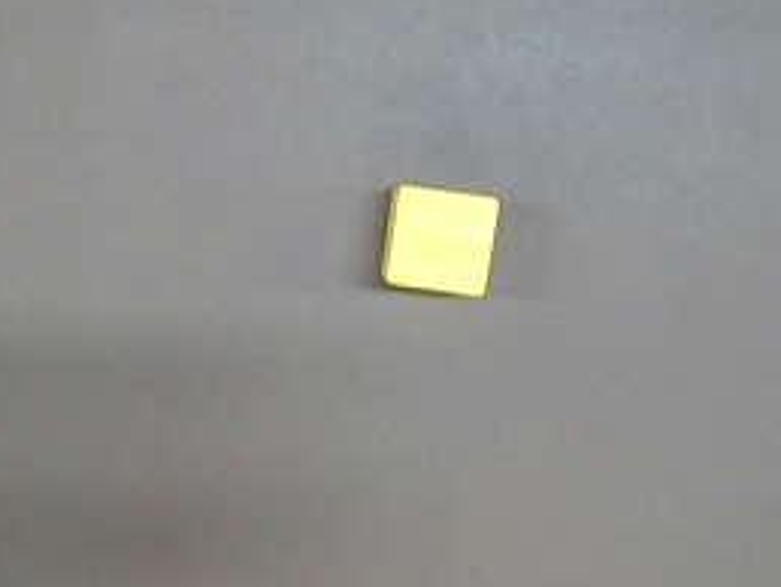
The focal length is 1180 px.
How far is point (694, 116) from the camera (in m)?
0.616
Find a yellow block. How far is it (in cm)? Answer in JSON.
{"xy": [440, 234], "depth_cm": 58.3}
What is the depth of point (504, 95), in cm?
61.4
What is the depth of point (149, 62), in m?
0.611
